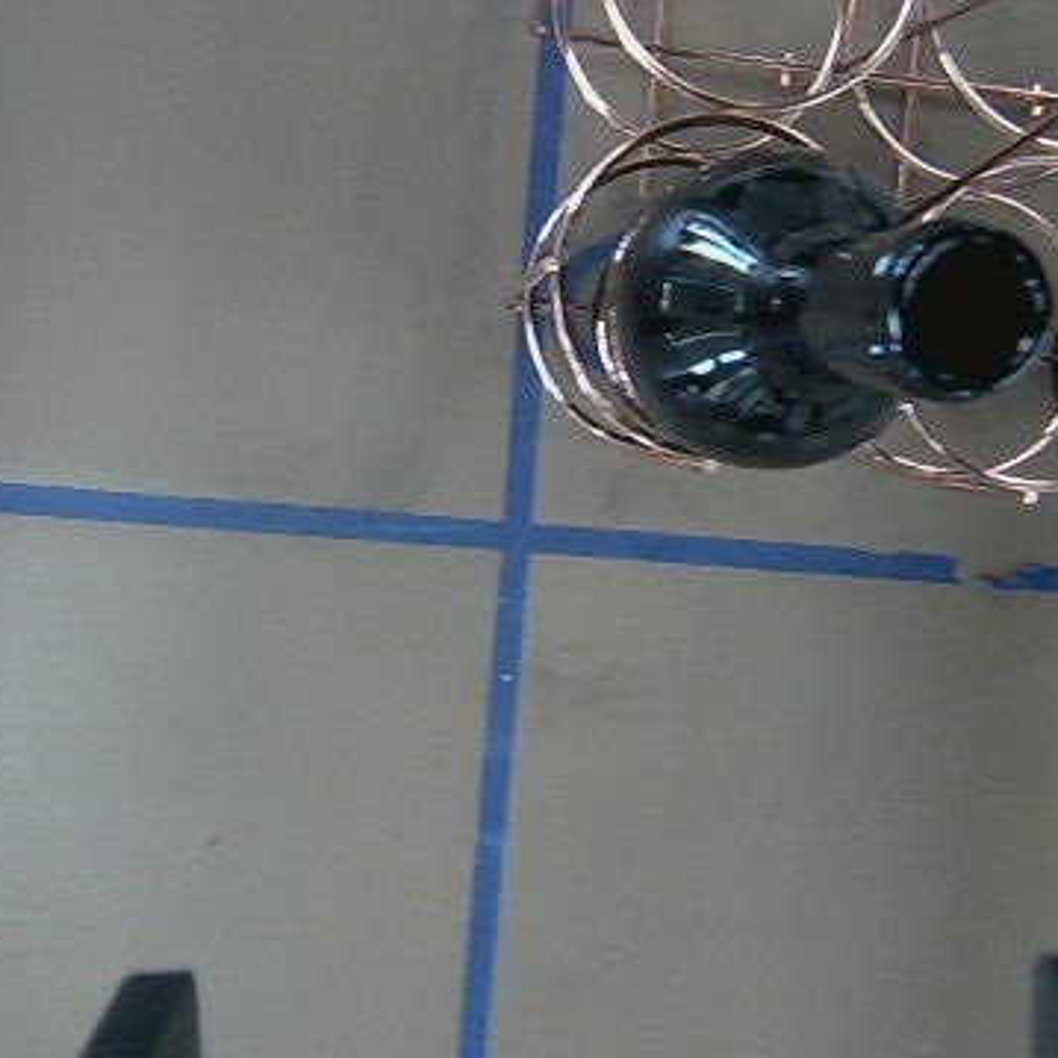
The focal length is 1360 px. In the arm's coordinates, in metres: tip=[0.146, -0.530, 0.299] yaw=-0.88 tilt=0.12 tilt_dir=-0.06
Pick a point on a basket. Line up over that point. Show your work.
Basket: at (735, 63)
Where the gripper would land: (472, 661)
Offset right in the picture ~ 0.090 m
Offset up in the picture ~ 0.200 m
Picture right, in the arm's axes = (cos(yaw), sin(yaw)) = (cos(-0.88), sin(-0.88)) = (0.637, -0.771)
Picture up, in the arm's axes = (-sin(yaw), cos(yaw)) = (0.771, 0.637)
Move = offset right * picture right + offset up * picture up = 0.090 * (0.637, -0.771) + 0.200 * (0.771, 0.637) = (0.212, 0.058) m
Goal = tip + move = (0.146, -0.530) + (0.212, 0.058) = (0.358, -0.472) m
Distance to move = sqrt(0.212**2 + 0.058**2) = 0.220 m
Lined up to begin with (within 0.02 m)? 0.220 >= 0.02, so no
